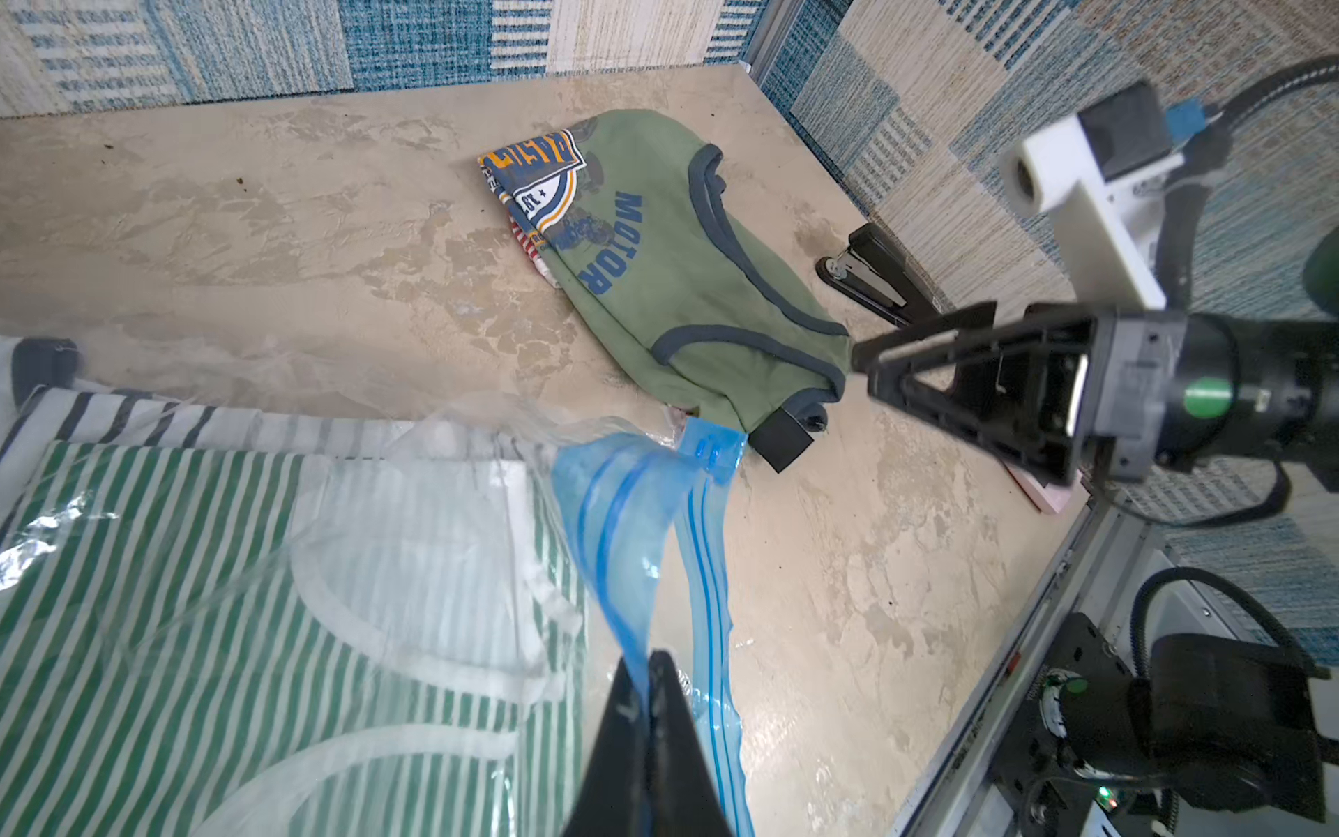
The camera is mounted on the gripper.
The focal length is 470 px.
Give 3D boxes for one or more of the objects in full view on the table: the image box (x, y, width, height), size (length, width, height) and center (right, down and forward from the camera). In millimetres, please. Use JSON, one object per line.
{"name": "green sleeveless shirt", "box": [480, 110, 370, 323], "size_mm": [338, 219, 45], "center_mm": [16, -126, 436]}

